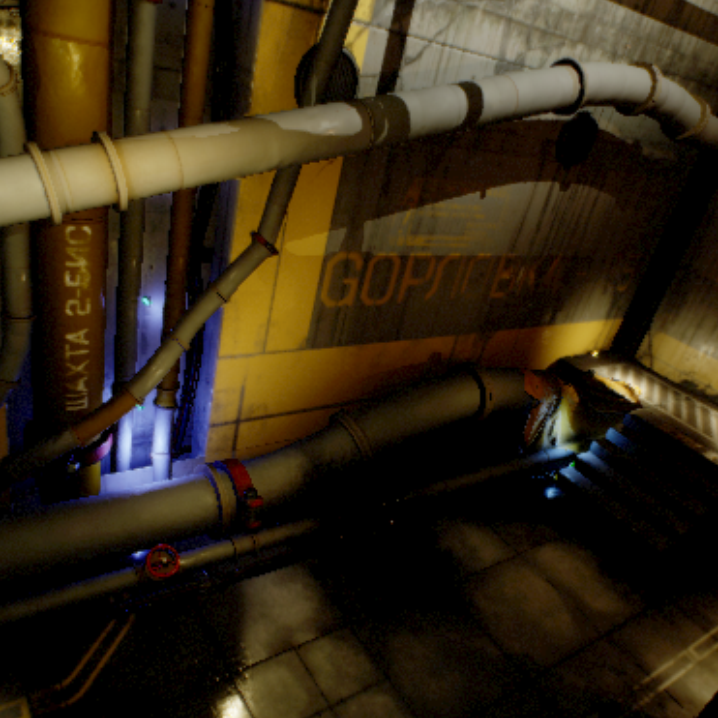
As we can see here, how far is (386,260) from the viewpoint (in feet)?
28.8

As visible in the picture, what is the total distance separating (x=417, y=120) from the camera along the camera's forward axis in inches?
253

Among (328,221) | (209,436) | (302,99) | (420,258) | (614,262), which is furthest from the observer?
(614,262)

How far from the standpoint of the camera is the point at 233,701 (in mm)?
5929

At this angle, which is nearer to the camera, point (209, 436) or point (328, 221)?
point (328, 221)

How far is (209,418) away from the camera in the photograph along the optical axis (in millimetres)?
8318

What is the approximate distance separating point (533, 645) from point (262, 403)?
15.3ft

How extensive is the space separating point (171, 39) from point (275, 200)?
6.05 ft

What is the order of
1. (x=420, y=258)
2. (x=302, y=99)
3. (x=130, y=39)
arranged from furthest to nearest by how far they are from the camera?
(x=420, y=258) → (x=302, y=99) → (x=130, y=39)

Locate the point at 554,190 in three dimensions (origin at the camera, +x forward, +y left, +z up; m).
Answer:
(10.13, -3.12, 2.68)

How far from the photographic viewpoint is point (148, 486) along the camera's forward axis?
7250 millimetres

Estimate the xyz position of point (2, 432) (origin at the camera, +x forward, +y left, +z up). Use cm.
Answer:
(674, 395, -83)

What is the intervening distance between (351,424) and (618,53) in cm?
677

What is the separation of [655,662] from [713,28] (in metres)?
9.78

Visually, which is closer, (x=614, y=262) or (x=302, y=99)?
(x=302, y=99)

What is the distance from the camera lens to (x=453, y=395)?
9.27m

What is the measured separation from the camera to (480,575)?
8.29 m

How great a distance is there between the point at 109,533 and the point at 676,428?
9.37m

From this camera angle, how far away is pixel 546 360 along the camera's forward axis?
41.2 ft

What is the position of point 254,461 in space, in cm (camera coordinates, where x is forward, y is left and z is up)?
(806, 138, -136)

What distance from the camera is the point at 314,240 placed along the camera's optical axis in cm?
791

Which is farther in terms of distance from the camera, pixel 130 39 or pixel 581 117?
pixel 581 117

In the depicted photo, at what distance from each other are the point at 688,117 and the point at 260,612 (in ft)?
29.1
